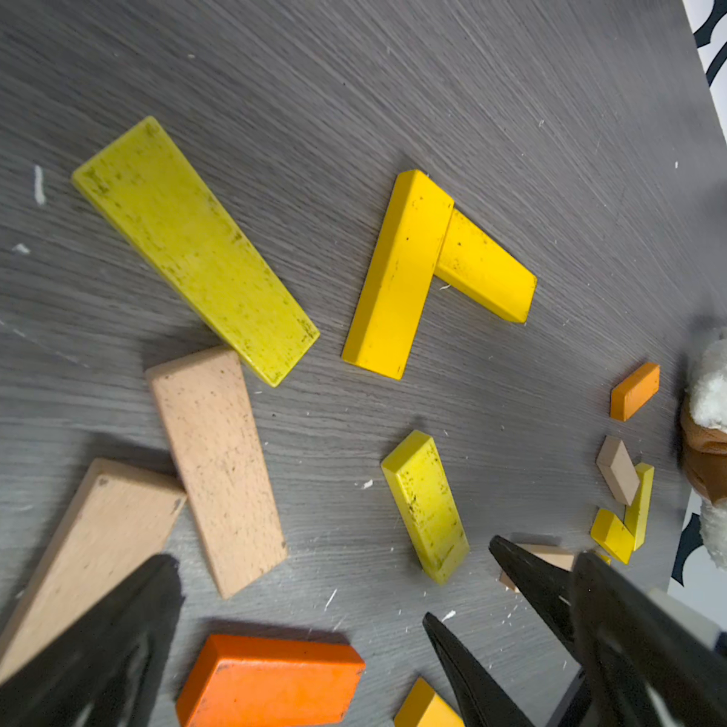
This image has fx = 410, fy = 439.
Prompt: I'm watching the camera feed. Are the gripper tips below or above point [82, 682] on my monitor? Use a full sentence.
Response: In the picture, the gripper tips are above point [82, 682].

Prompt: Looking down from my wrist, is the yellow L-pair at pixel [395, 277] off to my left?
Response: No

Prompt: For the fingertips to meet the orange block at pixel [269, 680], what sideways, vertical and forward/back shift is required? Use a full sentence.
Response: For the tool tip to get to the orange block at pixel [269, 680], move it 1.6 in to the left, 4.4 in down and 1.3 in forward.

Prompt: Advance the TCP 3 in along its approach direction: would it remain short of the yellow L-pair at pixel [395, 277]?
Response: Yes

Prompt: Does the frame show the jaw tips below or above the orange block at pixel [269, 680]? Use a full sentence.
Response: In the frame, the jaw tips are above the orange block at pixel [269, 680].

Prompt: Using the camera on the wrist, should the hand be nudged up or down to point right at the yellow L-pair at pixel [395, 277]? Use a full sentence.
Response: As shown by the wrist cam, the gripper reaches the yellow L-pair at pixel [395, 277] in aim by moving up.

